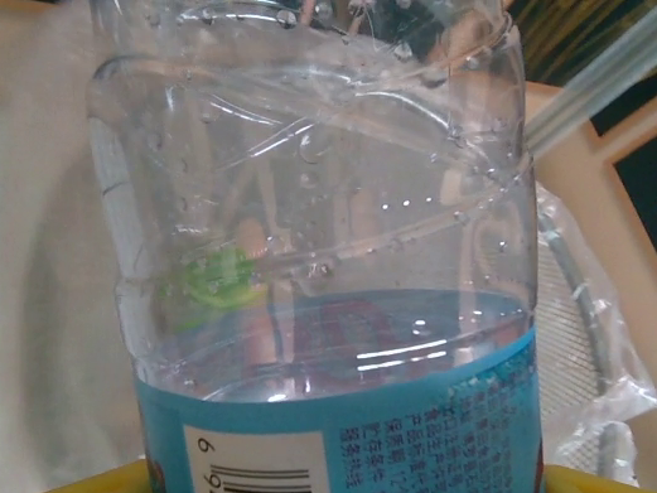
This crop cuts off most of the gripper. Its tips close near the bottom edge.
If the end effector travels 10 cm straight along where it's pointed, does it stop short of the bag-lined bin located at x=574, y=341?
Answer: Yes
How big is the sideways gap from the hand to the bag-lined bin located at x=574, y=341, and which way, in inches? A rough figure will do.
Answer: Right 5 in
